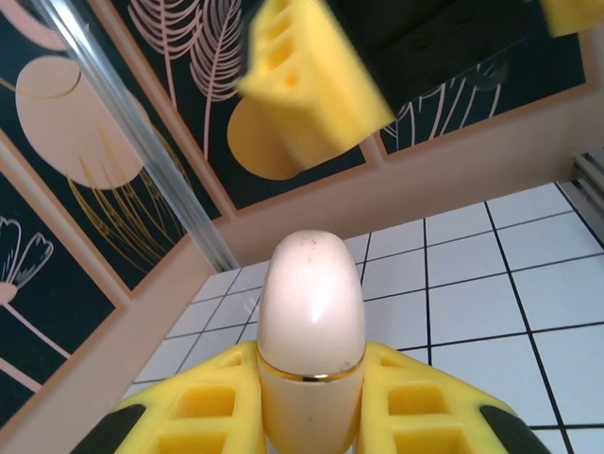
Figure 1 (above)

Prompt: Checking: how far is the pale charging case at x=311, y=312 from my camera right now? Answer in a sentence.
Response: Measured from the camera, the pale charging case at x=311, y=312 is 6.8 centimeters away.

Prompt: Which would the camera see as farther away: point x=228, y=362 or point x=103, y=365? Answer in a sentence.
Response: Measured from the camera, the farther of point x=228, y=362 and point x=103, y=365 is point x=103, y=365.

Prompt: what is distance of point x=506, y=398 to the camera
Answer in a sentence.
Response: The camera sees point x=506, y=398 at a depth of 32.7 centimeters.

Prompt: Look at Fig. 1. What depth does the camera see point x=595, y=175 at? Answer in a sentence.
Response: From where the picture was taken, point x=595, y=175 is about 53.8 centimeters away.

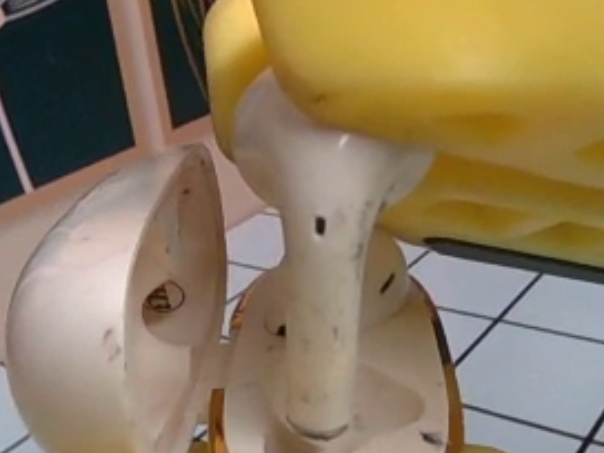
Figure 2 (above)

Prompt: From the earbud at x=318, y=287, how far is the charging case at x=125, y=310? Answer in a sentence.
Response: Between the earbud at x=318, y=287 and the charging case at x=125, y=310, the distance is 1.7 centimeters.

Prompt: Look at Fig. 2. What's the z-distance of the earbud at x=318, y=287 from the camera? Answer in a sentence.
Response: From the lens, the earbud at x=318, y=287 is about 6.6 centimeters away.

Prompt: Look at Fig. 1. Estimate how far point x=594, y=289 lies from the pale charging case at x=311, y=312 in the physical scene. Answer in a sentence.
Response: The distance from the pale charging case at x=311, y=312 to point x=594, y=289 is 43.5 centimeters.

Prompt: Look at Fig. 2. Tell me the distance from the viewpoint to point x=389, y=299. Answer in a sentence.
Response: The distance between the lens and point x=389, y=299 is 8.7 centimeters.

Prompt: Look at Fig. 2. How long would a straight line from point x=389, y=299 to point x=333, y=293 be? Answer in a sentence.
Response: The actual distance between point x=389, y=299 and point x=333, y=293 is close to 2.2 centimeters.

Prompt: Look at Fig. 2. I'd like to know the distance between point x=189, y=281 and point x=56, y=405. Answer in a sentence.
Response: The straight-line distance between point x=189, y=281 and point x=56, y=405 is 1.8 centimeters.

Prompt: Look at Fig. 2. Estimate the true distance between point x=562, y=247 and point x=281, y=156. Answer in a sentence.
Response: Measured in 3D, the distance from point x=562, y=247 to point x=281, y=156 is 4.4 centimeters.

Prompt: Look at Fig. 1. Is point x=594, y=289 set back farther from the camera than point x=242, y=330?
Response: No

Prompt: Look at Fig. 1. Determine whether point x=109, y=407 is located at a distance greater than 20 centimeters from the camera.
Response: Yes

